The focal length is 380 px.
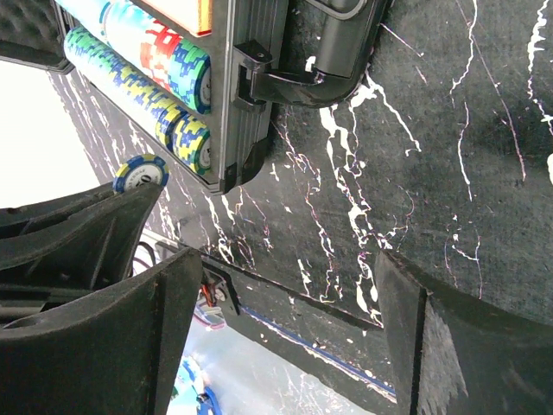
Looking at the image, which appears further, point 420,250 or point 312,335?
point 312,335

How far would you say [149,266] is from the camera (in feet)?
2.028

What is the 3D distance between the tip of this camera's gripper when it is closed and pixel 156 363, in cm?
6.1

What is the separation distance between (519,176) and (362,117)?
0.093 metres

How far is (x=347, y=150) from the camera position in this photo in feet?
0.804

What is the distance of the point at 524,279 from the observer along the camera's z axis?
0.637ft

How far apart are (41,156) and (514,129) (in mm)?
727

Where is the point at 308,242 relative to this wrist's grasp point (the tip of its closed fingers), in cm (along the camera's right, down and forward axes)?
(2.4, 1.1, 17.5)

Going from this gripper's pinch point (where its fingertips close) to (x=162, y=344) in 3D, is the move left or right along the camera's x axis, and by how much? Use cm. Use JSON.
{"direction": "left", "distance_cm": 3.7}

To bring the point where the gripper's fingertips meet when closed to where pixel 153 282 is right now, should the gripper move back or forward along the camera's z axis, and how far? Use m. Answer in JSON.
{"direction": "back", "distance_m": 0.042}

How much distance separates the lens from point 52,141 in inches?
26.83

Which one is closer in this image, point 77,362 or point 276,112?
point 77,362

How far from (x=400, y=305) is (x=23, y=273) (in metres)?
0.202

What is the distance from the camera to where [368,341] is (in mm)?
332

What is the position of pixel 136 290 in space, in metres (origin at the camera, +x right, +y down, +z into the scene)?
(-0.036, 0.021, 0.100)

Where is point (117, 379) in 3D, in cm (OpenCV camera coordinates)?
(-3.5, 3.9, 8.6)

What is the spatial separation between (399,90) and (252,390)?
587mm

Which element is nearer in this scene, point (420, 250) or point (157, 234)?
point (420, 250)

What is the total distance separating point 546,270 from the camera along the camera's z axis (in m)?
0.183

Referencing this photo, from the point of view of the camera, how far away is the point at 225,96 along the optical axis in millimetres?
226

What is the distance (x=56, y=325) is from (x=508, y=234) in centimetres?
20.2

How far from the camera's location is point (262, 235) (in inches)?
14.73

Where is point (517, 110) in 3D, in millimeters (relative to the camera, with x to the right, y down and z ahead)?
(109, -44, 161)

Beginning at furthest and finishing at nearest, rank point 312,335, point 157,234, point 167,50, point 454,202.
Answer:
point 157,234 → point 312,335 → point 167,50 → point 454,202

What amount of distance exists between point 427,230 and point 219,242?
0.920 feet

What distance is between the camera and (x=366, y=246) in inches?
10.74

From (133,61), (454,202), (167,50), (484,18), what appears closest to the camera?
(484,18)
